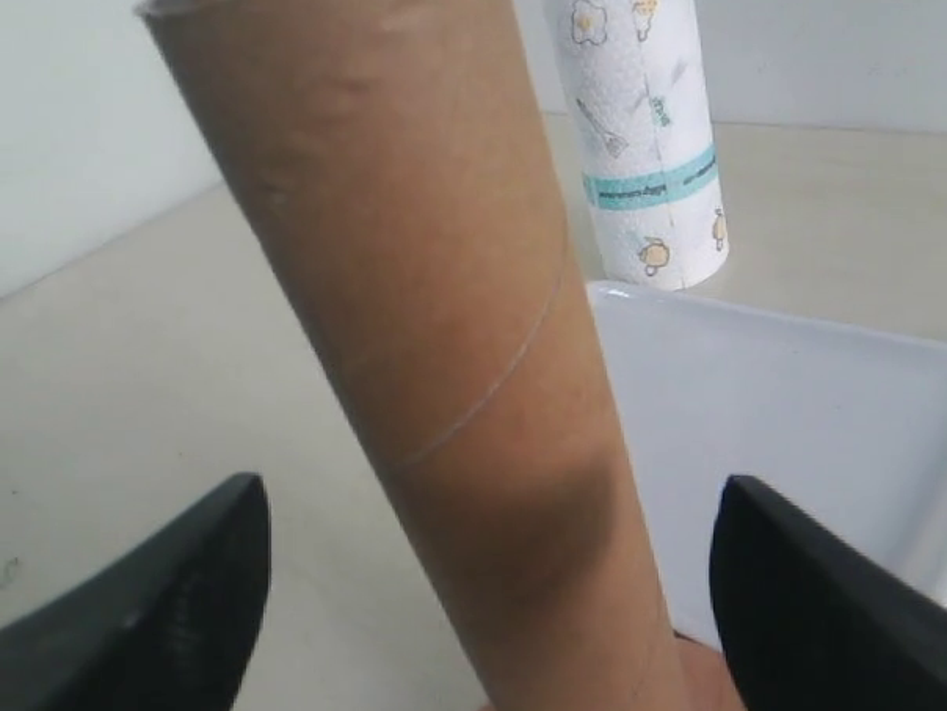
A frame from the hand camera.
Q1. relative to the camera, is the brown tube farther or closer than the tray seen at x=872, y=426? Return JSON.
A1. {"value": "closer"}

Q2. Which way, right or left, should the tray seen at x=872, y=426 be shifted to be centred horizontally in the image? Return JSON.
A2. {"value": "left"}

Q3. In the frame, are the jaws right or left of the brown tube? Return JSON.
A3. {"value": "right"}

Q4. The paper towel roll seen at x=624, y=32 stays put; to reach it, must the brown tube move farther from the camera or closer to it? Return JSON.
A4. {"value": "farther"}

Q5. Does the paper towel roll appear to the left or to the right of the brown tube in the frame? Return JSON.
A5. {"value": "right"}

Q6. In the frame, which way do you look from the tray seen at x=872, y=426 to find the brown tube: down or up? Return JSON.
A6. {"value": "up"}

